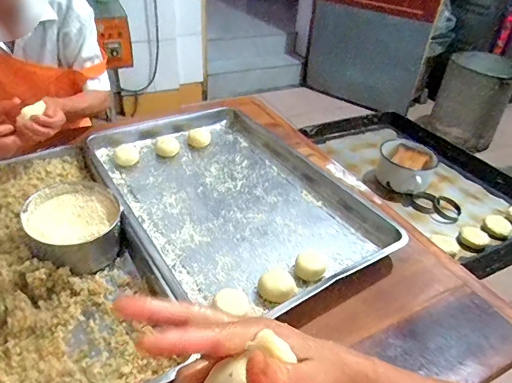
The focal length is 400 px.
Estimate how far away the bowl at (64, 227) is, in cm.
64.3
